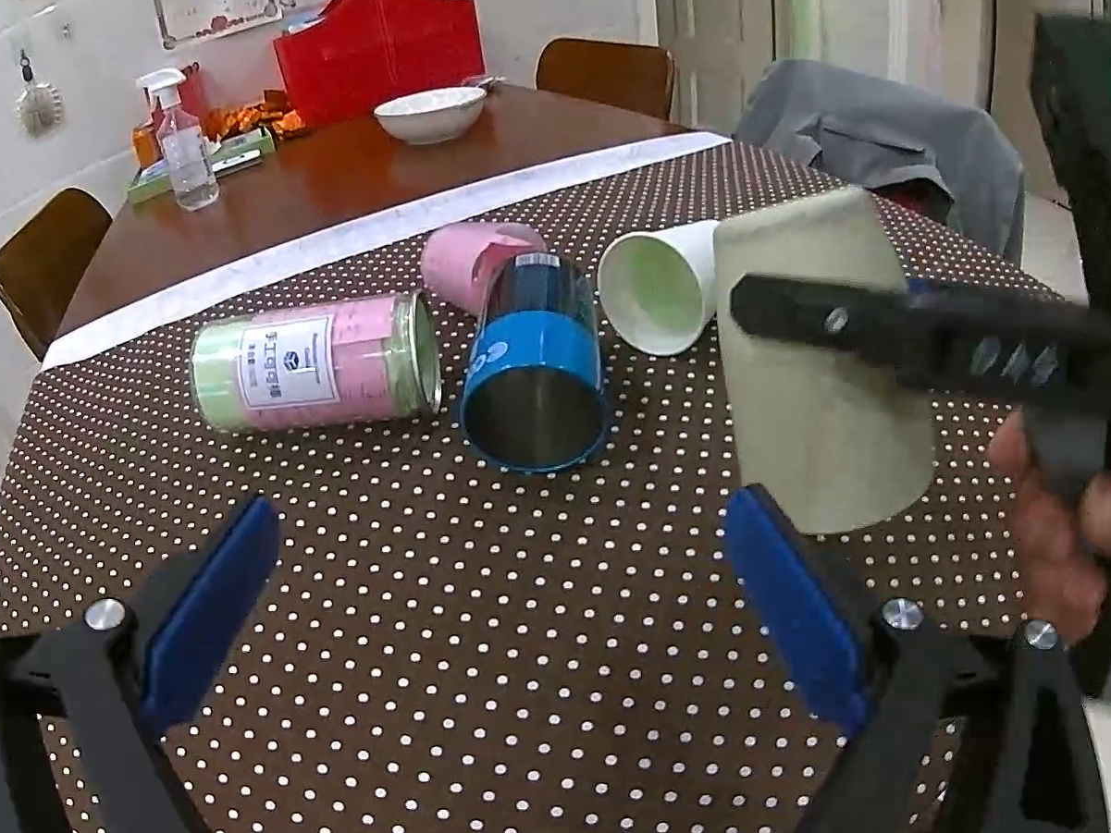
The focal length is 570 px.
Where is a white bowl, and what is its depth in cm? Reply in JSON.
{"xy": [428, 114], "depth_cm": 75.6}
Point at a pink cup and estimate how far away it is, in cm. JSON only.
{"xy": [472, 263], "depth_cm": 35.0}
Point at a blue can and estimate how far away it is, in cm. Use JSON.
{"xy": [536, 373], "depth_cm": 24.4}
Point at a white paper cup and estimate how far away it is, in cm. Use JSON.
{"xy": [657, 290], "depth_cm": 34.7}
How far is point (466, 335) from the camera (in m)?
0.38
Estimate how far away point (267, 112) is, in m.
1.08
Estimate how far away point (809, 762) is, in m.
0.14
